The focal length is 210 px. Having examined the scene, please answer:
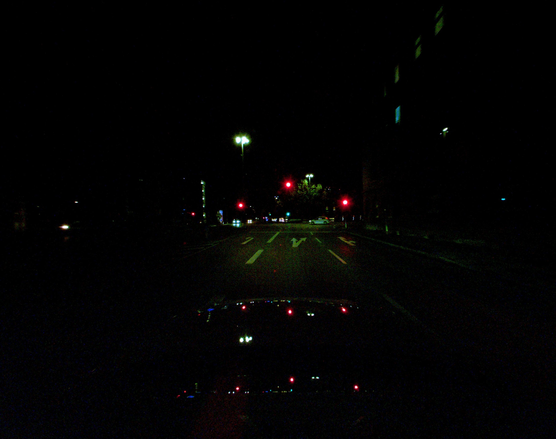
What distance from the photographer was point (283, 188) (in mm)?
28524

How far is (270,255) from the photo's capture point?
8.75 metres

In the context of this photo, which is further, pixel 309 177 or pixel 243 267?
pixel 309 177

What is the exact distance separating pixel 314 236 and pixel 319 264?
9.67 m

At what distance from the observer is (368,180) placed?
2025 cm

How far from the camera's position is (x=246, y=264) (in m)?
7.04

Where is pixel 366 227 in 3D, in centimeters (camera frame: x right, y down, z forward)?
(858, 97, 2111)

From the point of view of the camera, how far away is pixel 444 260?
6969 millimetres

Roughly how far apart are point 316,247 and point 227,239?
6.91 meters

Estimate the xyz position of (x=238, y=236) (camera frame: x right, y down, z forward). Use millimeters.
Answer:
(-3722, 1521, 18014)

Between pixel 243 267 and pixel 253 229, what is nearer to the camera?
pixel 243 267

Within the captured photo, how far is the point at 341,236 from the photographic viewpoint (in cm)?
1659

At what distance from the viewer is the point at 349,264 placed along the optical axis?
6.85 metres

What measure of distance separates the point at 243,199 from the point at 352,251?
22.7 m

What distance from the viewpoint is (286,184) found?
28430 mm

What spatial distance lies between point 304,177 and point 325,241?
46223 mm

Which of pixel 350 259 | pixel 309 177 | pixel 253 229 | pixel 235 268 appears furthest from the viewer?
pixel 309 177

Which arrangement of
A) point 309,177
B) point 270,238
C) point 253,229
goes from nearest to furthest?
point 270,238 → point 253,229 → point 309,177

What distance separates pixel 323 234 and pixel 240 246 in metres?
9.13

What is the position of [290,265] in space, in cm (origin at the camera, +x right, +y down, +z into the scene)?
(29, 152, 681)

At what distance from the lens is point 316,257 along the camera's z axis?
8026 mm

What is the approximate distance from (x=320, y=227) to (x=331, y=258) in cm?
2211
